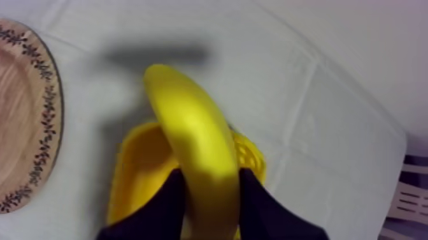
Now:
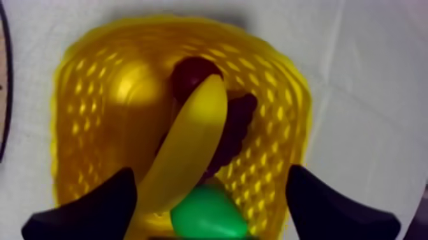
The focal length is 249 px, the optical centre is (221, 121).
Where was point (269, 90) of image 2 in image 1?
[240, 157]
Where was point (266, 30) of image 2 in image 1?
[243, 110]
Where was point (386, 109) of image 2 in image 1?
[338, 164]
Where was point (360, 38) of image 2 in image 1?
[317, 111]
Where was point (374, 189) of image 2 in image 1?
[326, 226]
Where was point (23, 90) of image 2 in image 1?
[67, 138]
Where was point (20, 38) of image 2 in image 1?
[66, 99]
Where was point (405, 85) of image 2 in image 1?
[357, 144]
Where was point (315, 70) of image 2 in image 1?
[278, 138]
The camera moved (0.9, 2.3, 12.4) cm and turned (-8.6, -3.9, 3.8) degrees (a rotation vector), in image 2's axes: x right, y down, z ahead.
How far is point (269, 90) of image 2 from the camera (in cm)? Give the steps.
Match in image 1: (240, 157)
Lens distortion: small
Corrected for the turn = (240, 157) rotated by (8.6, 3.9, -3.8) degrees = (258, 118)
Disparity in y = 118 − 90 = 28 px
Pixels from centre = 118 − 121 = -3 px
Depth = (focal length × move down − pixels from centre × move ahead) ÷ disparity = (249 × 2.3 − (-3) × 12.4) ÷ 28 = (572.7 − (-37.2)) ÷ 28 = 609.9 ÷ 28 = 21.8 cm
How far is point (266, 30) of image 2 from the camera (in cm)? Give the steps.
Match in image 1: (243, 110)
Lens distortion: too large to triangulate
Depth ≈ 26.4 cm
